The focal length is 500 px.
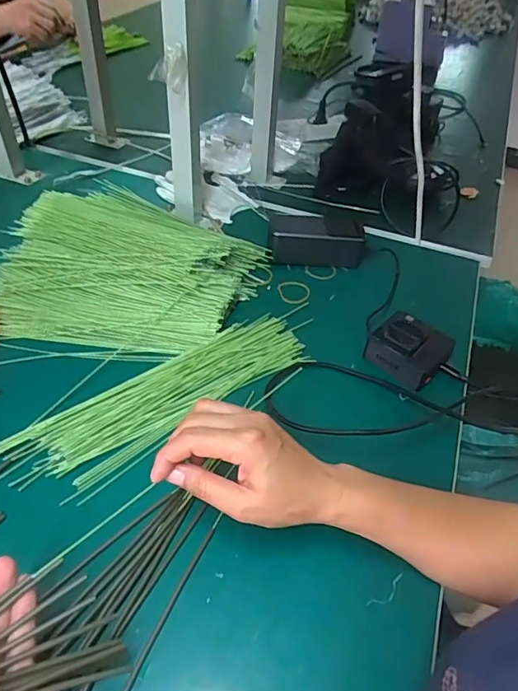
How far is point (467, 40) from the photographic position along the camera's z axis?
4.684 feet

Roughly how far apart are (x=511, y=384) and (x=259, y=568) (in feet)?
2.14

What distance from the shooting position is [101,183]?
75.3cm

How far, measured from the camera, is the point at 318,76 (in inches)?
47.49

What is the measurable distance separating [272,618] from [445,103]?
1.11m

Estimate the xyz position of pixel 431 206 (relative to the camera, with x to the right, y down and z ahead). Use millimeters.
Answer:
(275, -223, 792)

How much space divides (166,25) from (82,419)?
0.43 meters

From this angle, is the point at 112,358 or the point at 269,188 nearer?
the point at 112,358

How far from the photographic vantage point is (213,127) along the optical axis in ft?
2.81

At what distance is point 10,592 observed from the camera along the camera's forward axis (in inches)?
12.27

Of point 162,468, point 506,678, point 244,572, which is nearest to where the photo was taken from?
point 506,678

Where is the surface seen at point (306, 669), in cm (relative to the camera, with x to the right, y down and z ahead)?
(3.4, 23.3, 35.8)

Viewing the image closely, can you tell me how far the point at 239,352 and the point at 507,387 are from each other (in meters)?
0.56

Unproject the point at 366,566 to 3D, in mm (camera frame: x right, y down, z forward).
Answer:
(88, 181, 407)

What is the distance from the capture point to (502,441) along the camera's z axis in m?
0.67

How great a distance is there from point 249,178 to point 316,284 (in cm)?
26.7

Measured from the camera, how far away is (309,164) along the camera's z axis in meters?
0.85

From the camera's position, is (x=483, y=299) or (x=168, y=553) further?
(x=483, y=299)

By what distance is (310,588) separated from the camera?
0.40 m

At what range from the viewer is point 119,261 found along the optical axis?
0.59m

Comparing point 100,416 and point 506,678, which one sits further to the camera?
point 100,416

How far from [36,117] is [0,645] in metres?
0.83

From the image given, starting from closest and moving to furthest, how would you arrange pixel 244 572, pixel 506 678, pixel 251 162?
pixel 506 678
pixel 244 572
pixel 251 162
